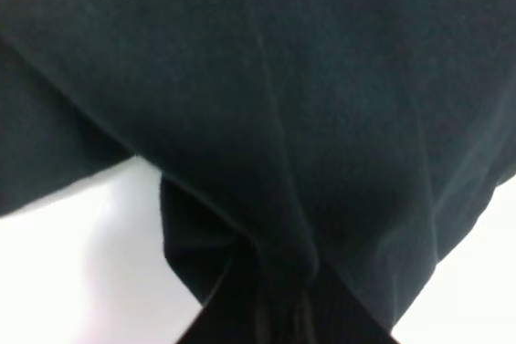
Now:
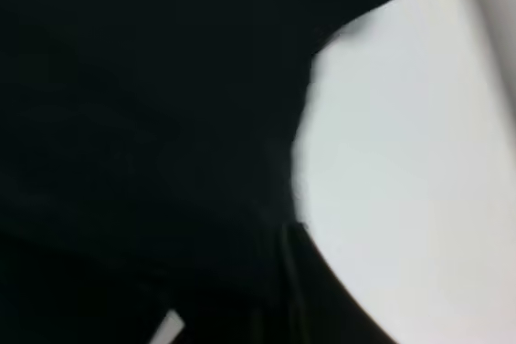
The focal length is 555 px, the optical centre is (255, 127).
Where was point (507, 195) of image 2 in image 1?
out of view
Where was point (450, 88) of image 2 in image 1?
out of view
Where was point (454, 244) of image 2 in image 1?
out of view
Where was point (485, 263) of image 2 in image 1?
out of view
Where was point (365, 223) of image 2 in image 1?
out of view
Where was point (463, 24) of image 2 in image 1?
out of view
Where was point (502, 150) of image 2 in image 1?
out of view
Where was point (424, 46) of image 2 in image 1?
out of view
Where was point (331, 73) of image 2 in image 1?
out of view
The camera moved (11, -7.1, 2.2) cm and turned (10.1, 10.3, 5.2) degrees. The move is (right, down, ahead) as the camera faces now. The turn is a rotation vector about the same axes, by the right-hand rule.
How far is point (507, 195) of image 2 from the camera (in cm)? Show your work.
Same point in image 1: out of view, so can't triangulate
Estimated depth ≈ 31.6 cm
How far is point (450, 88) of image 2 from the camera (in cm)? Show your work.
Same point in image 1: out of view, so can't triangulate
Estimated depth ≈ 27.4 cm
